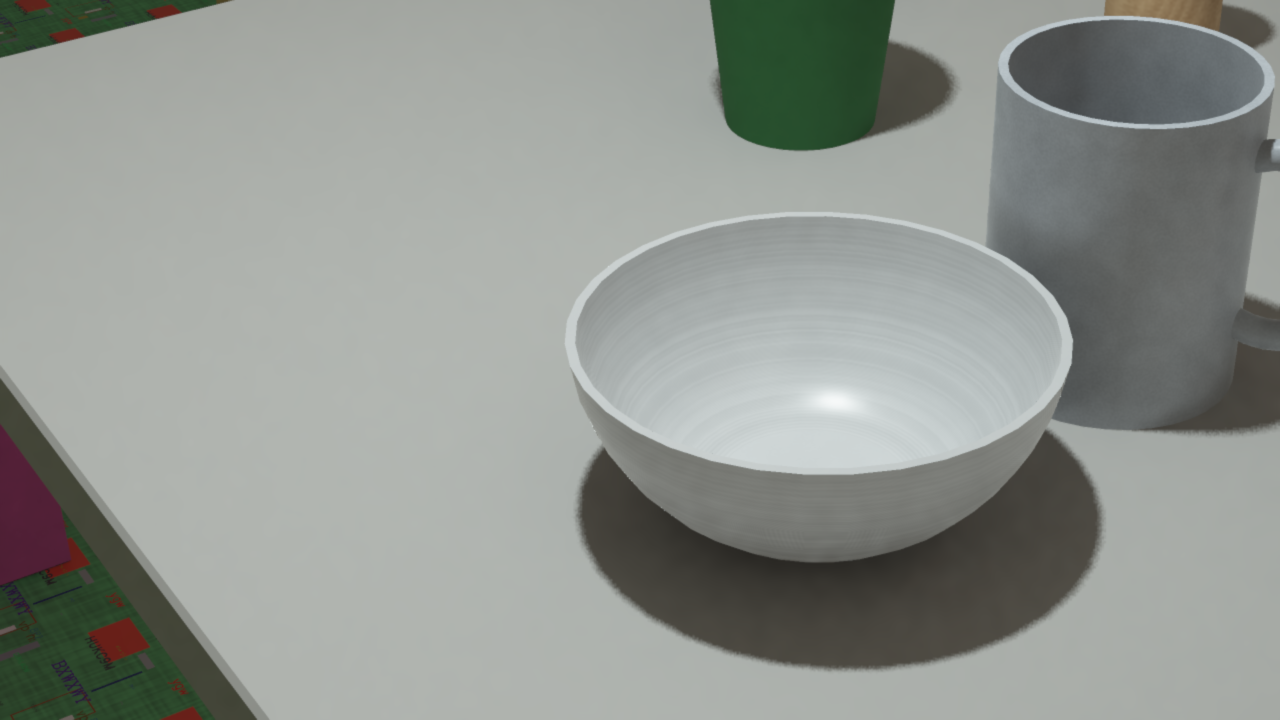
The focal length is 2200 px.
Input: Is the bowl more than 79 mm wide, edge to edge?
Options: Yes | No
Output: Yes
